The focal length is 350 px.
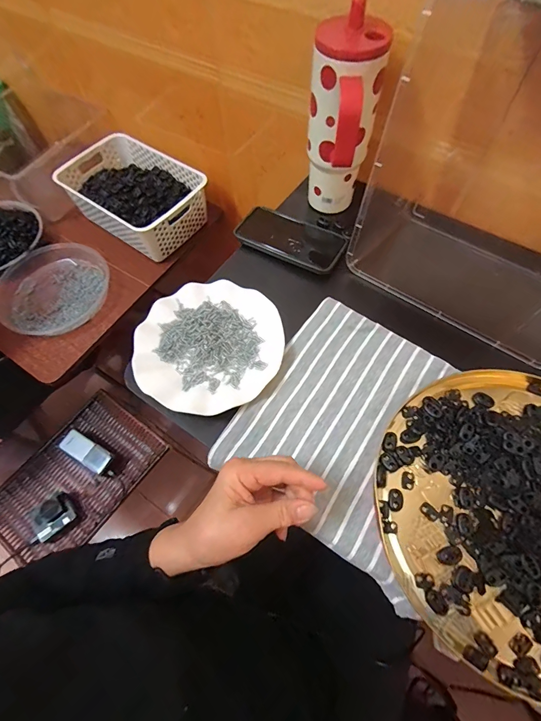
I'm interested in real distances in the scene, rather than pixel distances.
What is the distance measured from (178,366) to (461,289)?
44.7 cm

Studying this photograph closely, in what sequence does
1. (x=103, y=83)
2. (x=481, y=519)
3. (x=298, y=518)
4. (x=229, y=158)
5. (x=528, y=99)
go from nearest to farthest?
(x=298, y=518)
(x=481, y=519)
(x=528, y=99)
(x=229, y=158)
(x=103, y=83)

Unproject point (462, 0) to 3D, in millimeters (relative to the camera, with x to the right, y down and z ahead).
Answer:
(202, -379, 364)

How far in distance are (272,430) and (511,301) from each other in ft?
1.35

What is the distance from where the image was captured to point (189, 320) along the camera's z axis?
45.3 cm

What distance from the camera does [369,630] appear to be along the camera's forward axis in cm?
39.5

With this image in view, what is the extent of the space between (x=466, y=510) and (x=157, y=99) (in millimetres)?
1221

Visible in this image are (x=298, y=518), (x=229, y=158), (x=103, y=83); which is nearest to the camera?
(x=298, y=518)

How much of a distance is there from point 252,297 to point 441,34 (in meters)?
0.37

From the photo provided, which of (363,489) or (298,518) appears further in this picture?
(363,489)

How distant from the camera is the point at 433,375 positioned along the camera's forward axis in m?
0.43

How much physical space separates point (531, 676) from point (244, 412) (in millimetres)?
346

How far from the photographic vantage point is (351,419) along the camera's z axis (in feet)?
1.32

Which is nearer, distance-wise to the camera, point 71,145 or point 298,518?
point 298,518

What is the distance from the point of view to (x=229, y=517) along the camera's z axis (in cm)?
27.5

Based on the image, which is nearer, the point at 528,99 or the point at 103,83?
the point at 528,99

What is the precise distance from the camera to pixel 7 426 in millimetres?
855

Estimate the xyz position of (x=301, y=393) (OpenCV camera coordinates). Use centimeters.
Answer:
(3.7, 4.0, 41.8)

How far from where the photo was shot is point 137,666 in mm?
282

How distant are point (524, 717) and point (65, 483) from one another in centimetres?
122.6

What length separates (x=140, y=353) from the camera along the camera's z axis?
1.408ft

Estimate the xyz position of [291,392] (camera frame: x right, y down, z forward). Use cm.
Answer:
(2.5, 3.8, 41.9)

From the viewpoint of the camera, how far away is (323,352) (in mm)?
446
